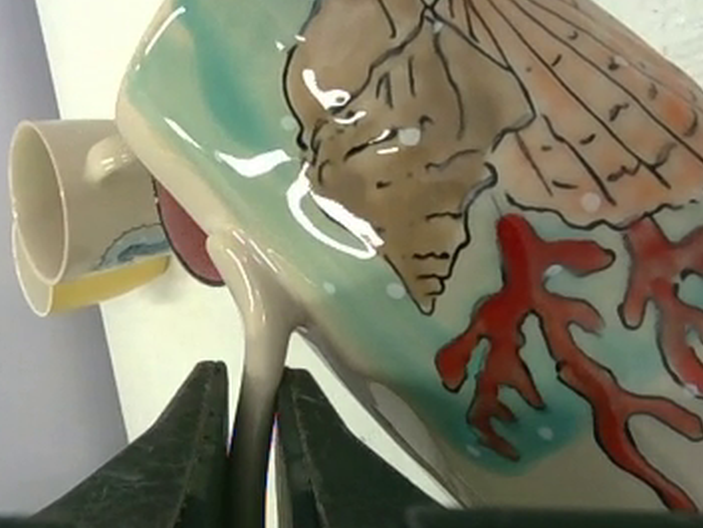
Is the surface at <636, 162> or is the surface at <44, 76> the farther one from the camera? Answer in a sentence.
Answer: From the camera's viewpoint, the farther of the surface at <636, 162> and the surface at <44, 76> is the surface at <44, 76>.
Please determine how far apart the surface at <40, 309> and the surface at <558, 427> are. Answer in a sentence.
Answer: The 3D distance between the surface at <40, 309> and the surface at <558, 427> comes to 54.3 cm.
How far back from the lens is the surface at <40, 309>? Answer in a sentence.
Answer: Along the camera's viewing axis, the surface at <40, 309> is 58.4 cm out.
